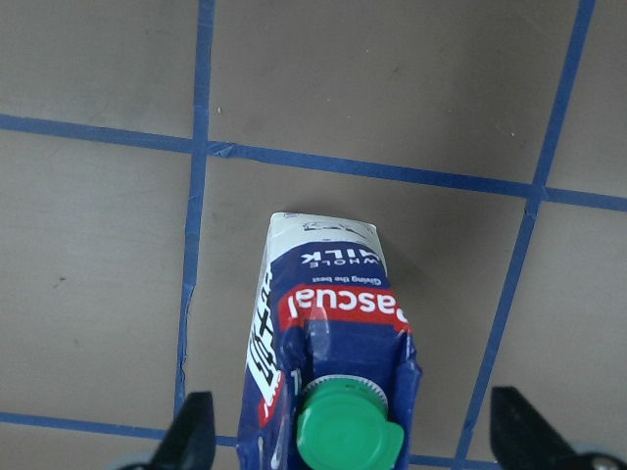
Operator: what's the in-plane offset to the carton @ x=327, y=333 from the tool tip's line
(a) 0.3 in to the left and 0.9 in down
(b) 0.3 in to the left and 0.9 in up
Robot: (b) 0.3 in to the left and 0.9 in up
